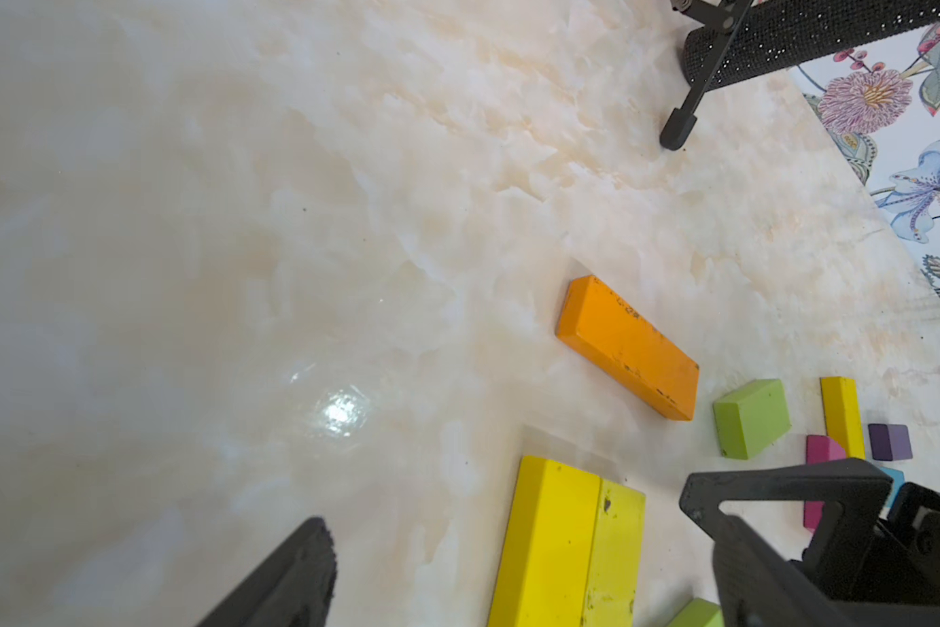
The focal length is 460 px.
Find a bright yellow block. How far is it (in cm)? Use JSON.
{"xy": [534, 620], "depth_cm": 15.1}
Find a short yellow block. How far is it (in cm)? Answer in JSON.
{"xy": [607, 614], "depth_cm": 17.1}
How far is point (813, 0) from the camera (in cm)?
24.9
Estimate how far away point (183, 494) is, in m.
0.11
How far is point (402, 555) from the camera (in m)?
0.14
